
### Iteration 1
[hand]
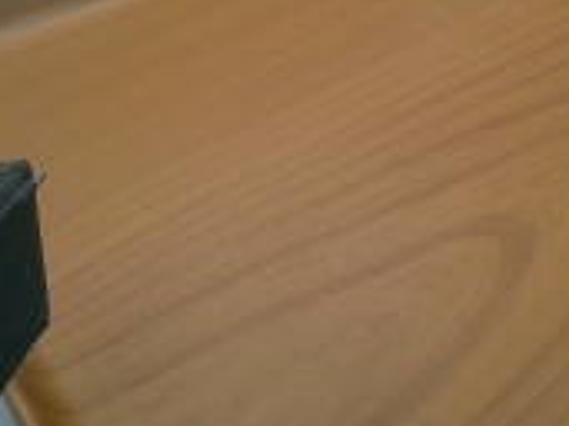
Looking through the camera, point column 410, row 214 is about 0.183 m away.
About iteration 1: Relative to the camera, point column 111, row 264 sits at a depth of 0.163 m.

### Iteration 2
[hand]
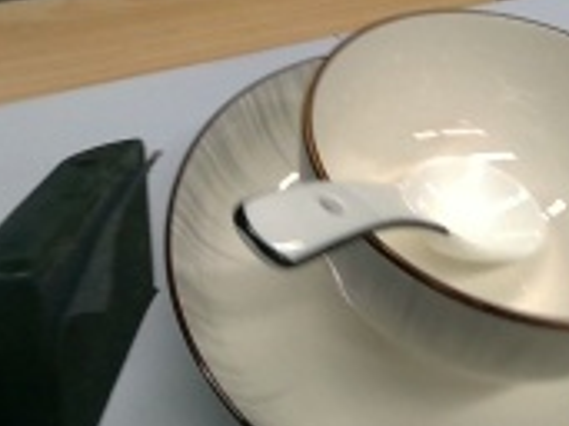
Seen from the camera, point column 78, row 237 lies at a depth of 0.072 m.
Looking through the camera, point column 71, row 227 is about 0.073 m away.

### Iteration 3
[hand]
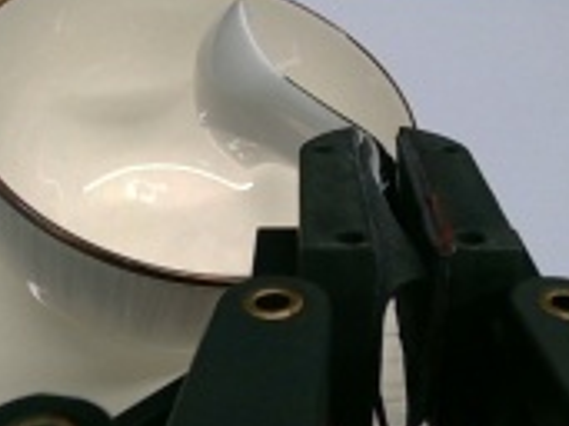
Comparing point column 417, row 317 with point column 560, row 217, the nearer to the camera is point column 417, row 317.
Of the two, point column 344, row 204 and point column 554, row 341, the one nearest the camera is point column 554, row 341.
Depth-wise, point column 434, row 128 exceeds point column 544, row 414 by 0.229 m.
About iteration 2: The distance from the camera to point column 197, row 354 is 0.217 m.
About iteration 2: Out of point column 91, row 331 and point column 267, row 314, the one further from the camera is point column 267, row 314.
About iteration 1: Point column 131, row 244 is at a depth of 0.167 m.
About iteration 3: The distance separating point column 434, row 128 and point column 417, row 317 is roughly 0.216 m.
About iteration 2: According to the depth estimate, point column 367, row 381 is 0.230 m from the camera.
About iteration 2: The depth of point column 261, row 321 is 0.239 m.
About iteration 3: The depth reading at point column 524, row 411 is 0.071 m.
